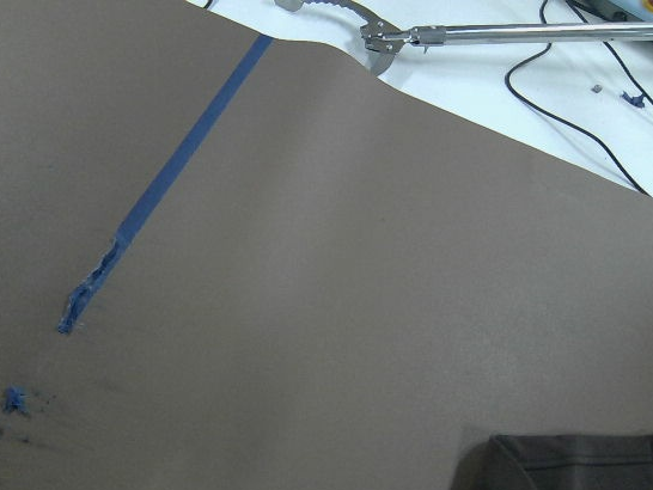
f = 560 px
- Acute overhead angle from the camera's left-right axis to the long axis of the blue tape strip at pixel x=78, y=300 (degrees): 71°
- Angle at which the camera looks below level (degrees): 52°
